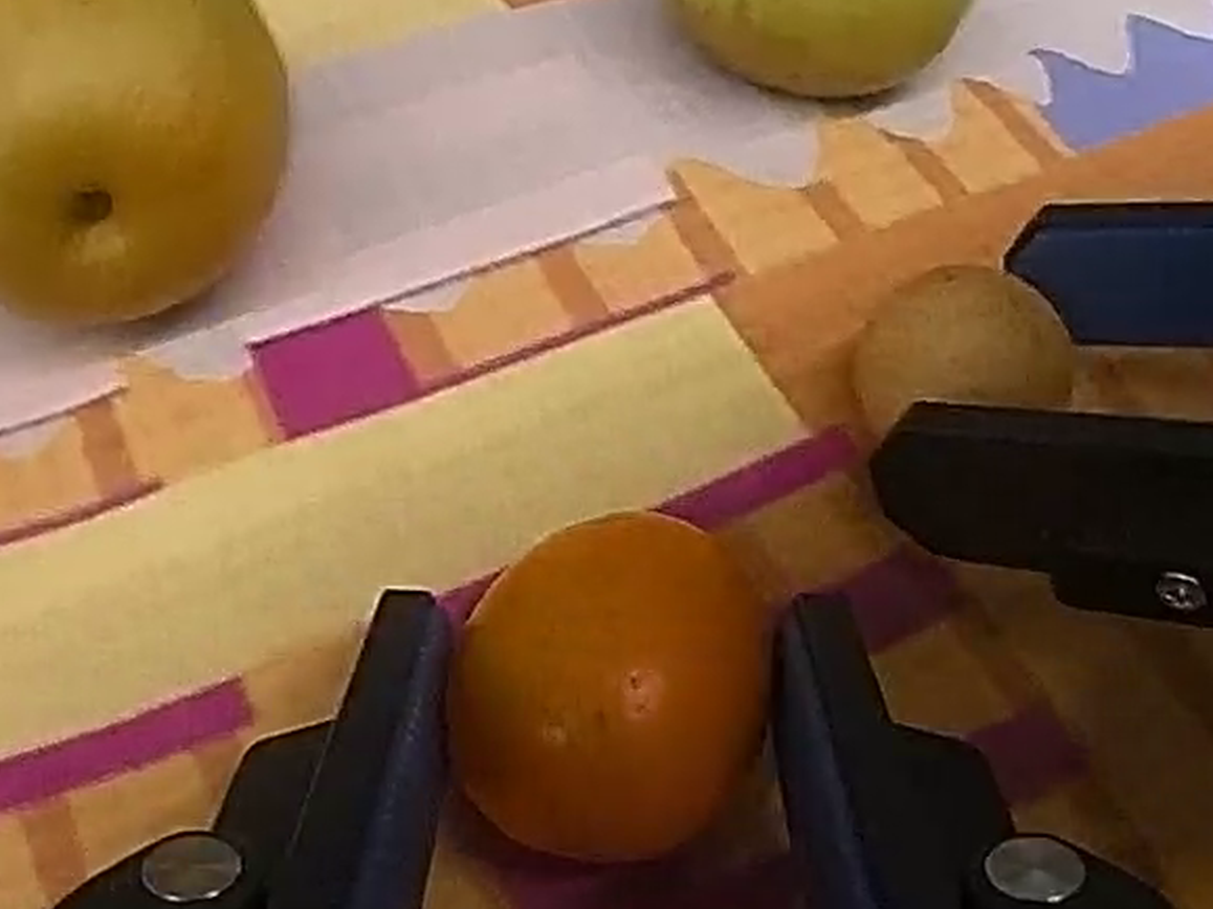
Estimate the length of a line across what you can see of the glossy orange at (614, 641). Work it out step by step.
Real span: about 3.3 cm
Opposite edges: (592, 866), (627, 512)
Apparent span = sqrt((627 - 592)^2 + (866 - 512)^2) = 356 px
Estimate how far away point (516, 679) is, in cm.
10.7
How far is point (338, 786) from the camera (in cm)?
8.8
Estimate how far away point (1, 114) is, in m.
0.123
